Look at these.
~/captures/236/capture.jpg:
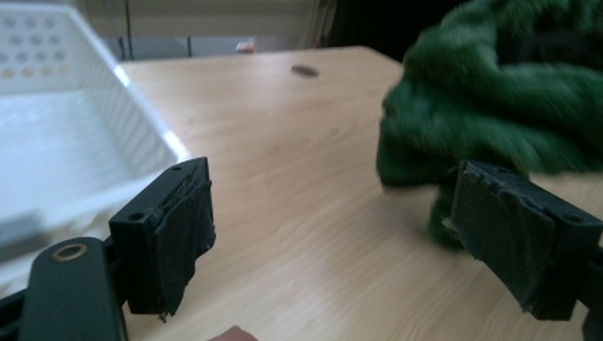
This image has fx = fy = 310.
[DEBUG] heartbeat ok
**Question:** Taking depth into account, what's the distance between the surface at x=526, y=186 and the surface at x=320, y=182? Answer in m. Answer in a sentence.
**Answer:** The estimated distance from the surface at x=320, y=182 to the surface at x=526, y=186 is 0.233 metres.

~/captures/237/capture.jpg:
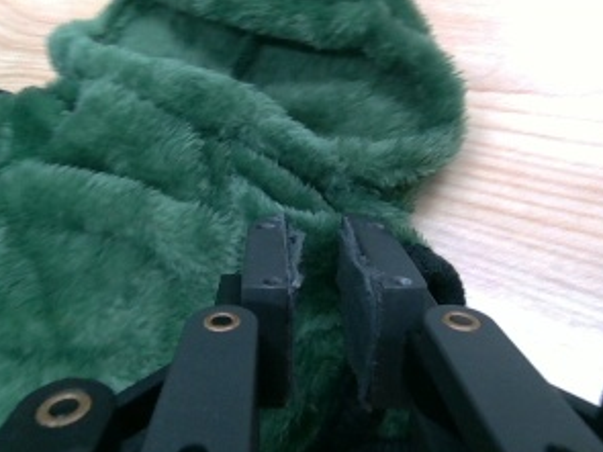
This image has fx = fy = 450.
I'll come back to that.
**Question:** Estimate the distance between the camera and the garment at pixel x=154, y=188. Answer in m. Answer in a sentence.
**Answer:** From the lens, the garment at pixel x=154, y=188 is about 0.102 metres away.

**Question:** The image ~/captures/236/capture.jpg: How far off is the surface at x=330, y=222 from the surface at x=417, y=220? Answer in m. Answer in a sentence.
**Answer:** The surface at x=330, y=222 lies at a distance from the surface at x=417, y=220 of about 0.087 metres.

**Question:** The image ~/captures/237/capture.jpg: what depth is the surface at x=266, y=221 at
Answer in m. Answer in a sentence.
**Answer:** From the lens, the surface at x=266, y=221 is about 0.097 metres away.

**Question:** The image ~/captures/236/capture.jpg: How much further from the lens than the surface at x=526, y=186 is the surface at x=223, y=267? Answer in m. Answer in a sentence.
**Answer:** The camera's distance to the surface at x=223, y=267 is greater than its distance to the surface at x=526, y=186 by 0.136 metres.

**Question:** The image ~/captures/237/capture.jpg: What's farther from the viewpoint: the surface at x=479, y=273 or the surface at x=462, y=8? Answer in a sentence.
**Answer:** Checking the surface at x=479, y=273 against the surface at x=462, y=8, the farther from the camera turns out to be the surface at x=462, y=8.

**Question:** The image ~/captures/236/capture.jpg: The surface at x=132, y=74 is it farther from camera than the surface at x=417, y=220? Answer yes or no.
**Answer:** yes

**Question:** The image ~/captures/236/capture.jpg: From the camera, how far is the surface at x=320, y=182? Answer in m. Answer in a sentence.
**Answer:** Relative to the camera, the surface at x=320, y=182 sits at a depth of 0.306 metres.

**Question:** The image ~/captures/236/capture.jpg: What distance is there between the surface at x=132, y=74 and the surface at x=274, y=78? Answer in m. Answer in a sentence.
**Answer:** The surface at x=132, y=74 and the surface at x=274, y=78 are 0.198 metres apart.

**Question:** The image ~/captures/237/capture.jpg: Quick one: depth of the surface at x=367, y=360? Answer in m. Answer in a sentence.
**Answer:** From the lens, the surface at x=367, y=360 is about 0.077 metres away.

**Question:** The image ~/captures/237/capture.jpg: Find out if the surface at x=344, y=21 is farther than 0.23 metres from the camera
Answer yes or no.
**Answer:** no

